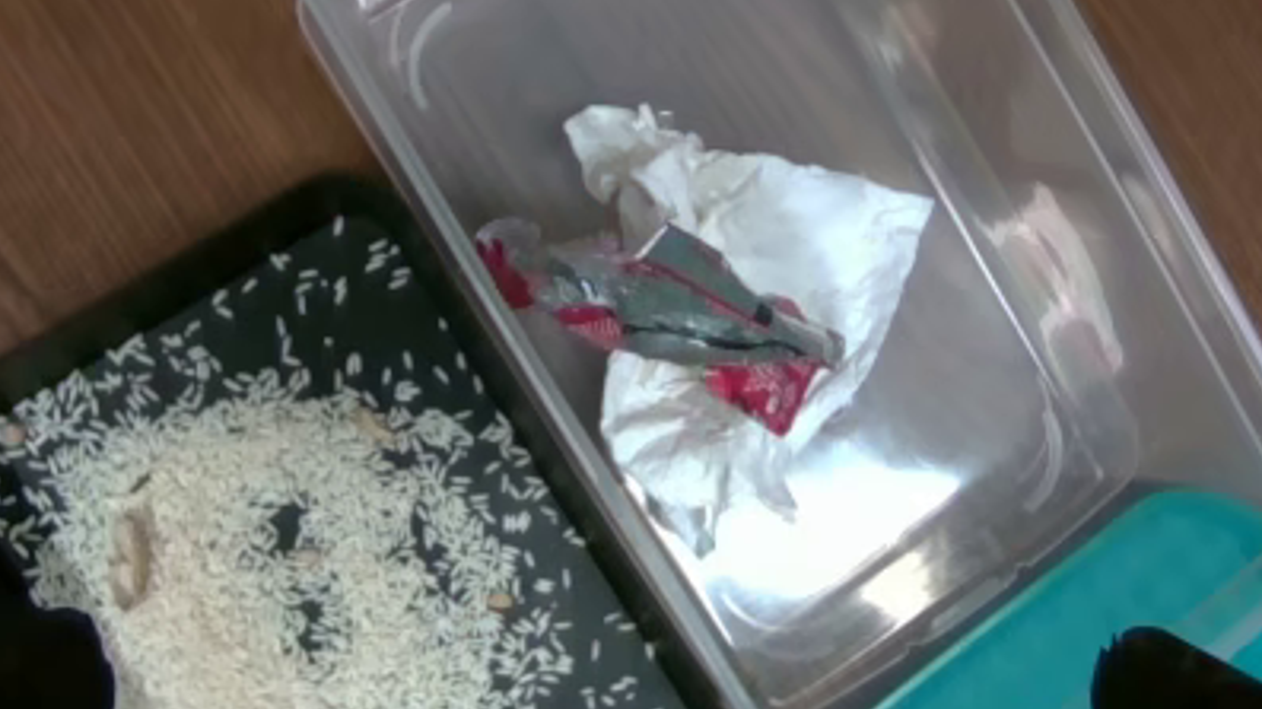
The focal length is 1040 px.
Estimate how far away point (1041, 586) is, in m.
0.397
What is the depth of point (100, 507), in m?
0.350
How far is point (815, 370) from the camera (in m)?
0.349
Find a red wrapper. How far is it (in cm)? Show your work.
Pixel: (653, 319)
Endpoints: (630, 352), (687, 235)
Apparent size = sqrt((687 - 630)^2 + (352 - 235)^2) = 130 px
Real size ≈ 3.8 cm
Depth = focal length * real size / apparent size = 1040 * 3.8 / 130 = 30.4 cm
